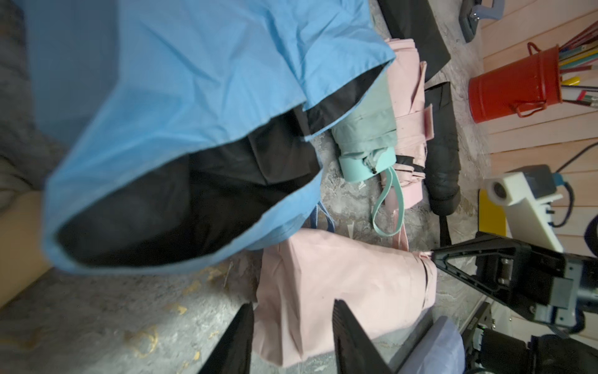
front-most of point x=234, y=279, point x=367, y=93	point x=234, y=279
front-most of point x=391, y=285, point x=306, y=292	point x=306, y=292
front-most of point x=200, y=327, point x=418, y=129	point x=200, y=327
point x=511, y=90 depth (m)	0.38
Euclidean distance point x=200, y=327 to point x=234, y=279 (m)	0.03
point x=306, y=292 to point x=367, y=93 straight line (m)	0.14
